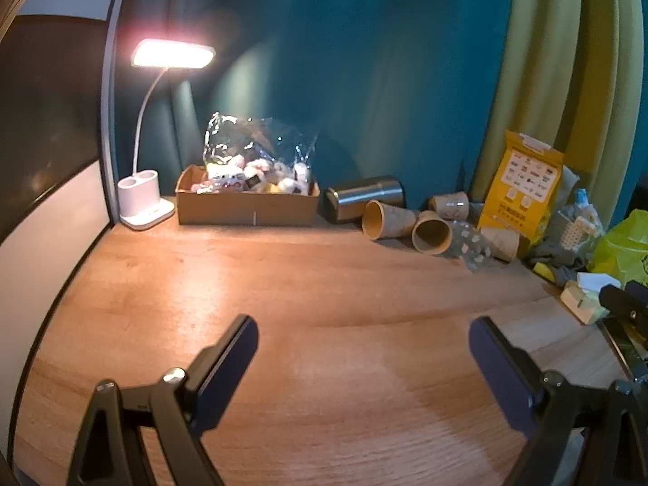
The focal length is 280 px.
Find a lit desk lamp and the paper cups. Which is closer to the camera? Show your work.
Lit desk lamp: at (172, 53), depth ≈ 26.3 cm
Paper cups: at (390, 219), depth ≈ 49.5 cm
Compare the depths: 26.3 < 49.5
Closer to the camera: lit desk lamp
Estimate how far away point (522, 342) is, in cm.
34.8
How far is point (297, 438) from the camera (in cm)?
19.6
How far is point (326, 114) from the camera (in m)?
0.513
